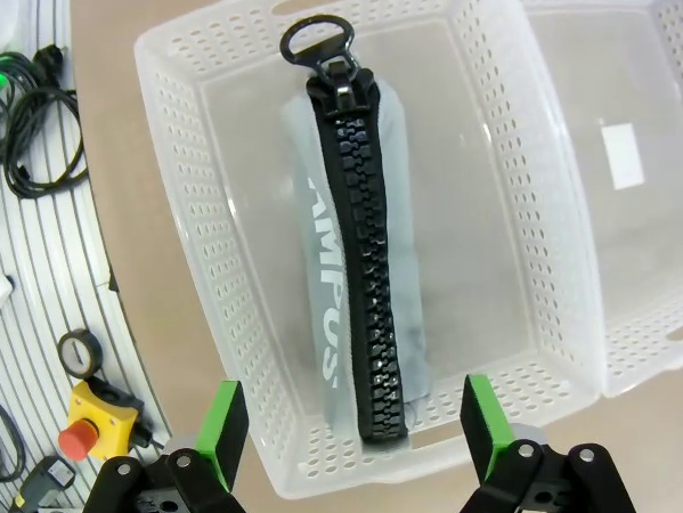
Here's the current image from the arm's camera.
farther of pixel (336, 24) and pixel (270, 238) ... Pixel (270, 238)
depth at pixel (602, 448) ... 8 cm
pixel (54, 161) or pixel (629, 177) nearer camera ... Pixel (629, 177)
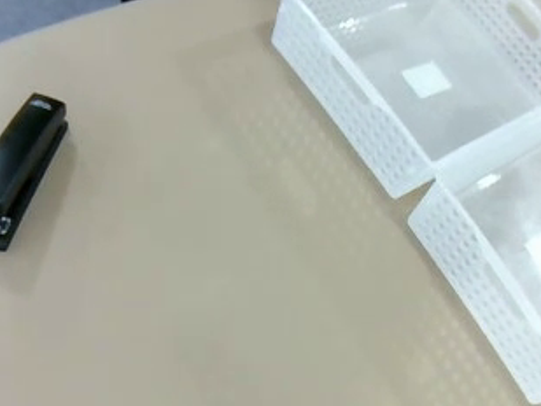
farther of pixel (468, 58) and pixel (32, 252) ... Pixel (468, 58)
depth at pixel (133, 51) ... 55 cm
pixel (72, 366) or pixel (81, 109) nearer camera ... Pixel (72, 366)
